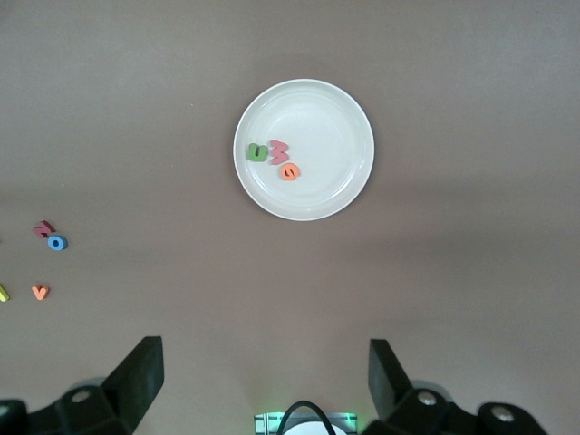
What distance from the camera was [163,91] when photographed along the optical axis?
0.495m

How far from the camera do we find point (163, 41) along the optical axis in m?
0.476

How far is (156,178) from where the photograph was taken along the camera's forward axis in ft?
1.749

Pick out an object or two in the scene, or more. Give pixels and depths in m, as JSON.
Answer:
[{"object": "beige plate", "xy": [333, 143], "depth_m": 0.509}]

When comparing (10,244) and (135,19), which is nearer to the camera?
(135,19)

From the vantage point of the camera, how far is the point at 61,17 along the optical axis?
47.0cm

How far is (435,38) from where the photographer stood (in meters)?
0.469

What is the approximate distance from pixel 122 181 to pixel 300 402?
0.498 m

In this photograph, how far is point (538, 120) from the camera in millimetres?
497

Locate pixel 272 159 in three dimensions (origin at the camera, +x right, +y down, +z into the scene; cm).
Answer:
(-2.9, -8.8, 51.7)

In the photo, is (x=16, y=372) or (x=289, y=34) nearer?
(x=289, y=34)

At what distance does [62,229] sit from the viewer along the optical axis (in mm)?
560

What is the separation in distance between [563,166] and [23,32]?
0.791 m

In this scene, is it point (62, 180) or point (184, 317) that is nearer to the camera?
point (62, 180)

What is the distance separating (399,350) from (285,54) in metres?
0.515

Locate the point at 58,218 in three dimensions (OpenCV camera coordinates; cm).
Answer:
(-37.3, 0.0, 55.5)

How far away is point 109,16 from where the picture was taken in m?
0.468

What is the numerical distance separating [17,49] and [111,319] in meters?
0.435
